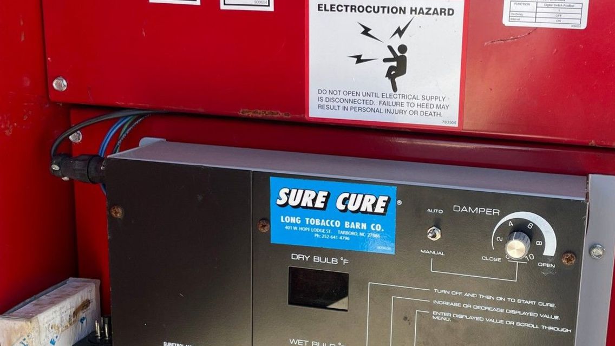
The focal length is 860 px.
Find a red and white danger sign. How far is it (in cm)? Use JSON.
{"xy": [387, 49], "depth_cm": 54.8}
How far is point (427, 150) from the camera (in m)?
0.565
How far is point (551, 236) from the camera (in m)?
0.480
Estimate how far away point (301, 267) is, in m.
0.518
